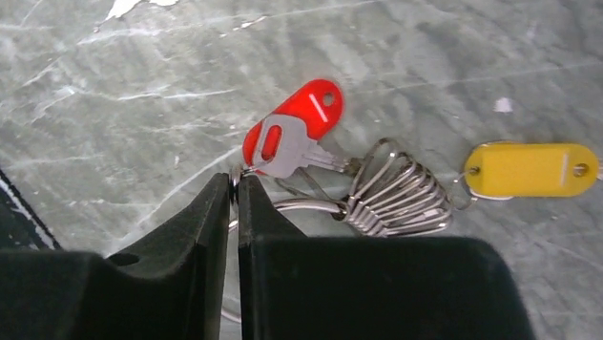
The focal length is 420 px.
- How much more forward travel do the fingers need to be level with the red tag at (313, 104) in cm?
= 3.6
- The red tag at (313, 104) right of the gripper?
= Yes.
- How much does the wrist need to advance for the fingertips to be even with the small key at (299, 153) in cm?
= 2.4
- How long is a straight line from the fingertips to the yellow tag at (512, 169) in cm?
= 11.0
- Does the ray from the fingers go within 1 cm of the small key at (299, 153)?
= No.
